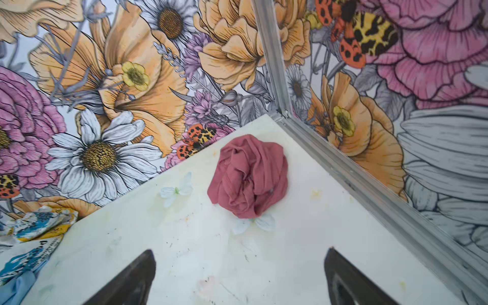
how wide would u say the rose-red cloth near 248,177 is 17.1 cm
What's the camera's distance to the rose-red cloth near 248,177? Around 33.8 cm.
